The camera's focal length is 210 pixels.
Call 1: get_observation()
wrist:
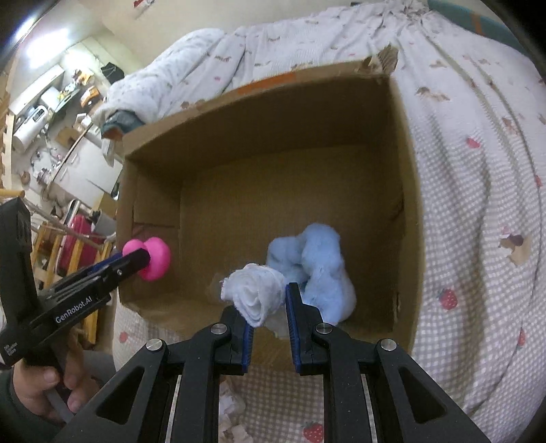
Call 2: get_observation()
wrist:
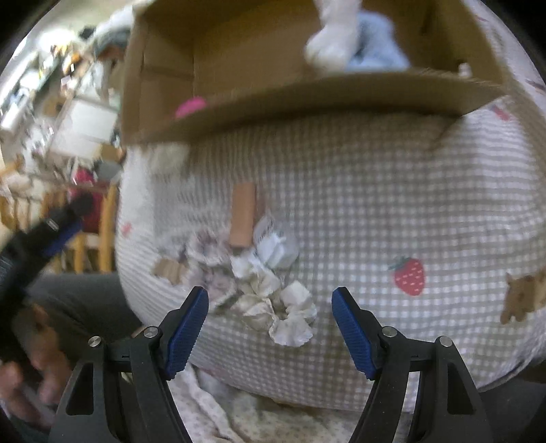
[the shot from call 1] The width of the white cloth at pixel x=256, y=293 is 3.0 centimetres.
